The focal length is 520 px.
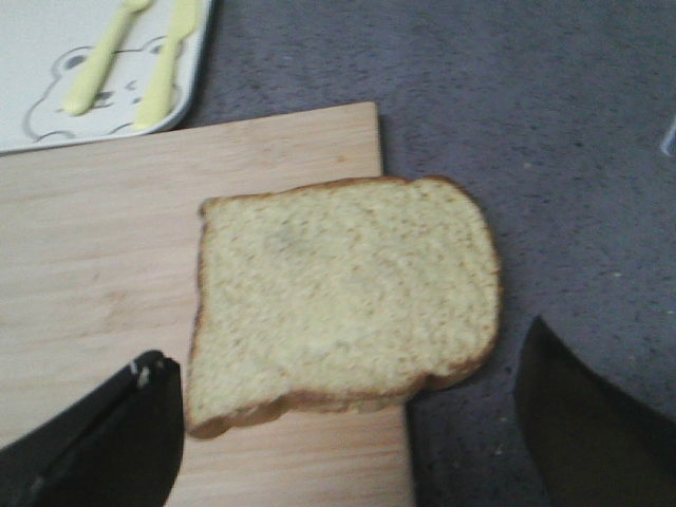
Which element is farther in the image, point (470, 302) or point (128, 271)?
point (128, 271)

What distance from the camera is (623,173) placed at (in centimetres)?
28.6

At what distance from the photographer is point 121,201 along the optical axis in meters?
0.31

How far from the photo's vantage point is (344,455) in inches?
8.64

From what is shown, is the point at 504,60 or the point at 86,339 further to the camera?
the point at 504,60

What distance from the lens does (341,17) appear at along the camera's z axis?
38.8 centimetres

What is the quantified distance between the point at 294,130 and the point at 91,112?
157 mm

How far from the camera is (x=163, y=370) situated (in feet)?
0.35

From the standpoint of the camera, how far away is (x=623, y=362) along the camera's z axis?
0.24 m

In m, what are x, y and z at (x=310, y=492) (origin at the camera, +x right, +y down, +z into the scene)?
(-0.010, 0.103, 0.214)

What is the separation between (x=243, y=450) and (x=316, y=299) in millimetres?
72

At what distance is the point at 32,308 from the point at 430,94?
0.26 metres

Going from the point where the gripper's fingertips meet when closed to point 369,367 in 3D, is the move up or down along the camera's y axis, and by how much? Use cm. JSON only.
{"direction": "down", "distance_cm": 2.1}

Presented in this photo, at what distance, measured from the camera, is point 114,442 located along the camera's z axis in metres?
0.09

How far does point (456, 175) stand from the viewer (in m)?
0.30

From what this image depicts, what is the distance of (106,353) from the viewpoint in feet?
0.85

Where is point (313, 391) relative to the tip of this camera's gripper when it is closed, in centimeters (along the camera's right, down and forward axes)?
(-1.2, 3.1, 10.1)

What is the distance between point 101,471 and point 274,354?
0.15m

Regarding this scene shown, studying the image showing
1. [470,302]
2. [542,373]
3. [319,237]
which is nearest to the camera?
[542,373]

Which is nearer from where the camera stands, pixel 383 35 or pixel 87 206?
pixel 87 206

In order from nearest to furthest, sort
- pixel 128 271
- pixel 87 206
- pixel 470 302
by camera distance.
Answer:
pixel 470 302, pixel 128 271, pixel 87 206

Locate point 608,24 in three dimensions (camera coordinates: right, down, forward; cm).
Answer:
(18.0, -14.2, 34.4)

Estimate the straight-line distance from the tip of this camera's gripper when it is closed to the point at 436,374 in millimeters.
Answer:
107

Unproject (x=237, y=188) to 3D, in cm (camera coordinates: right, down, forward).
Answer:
(-5.6, -3.0, 29.9)

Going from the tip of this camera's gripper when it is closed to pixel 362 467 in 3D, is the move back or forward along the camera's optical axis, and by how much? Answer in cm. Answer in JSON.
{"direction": "forward", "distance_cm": 9.9}

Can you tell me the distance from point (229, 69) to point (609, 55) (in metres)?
0.25

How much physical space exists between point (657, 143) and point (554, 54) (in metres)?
0.09
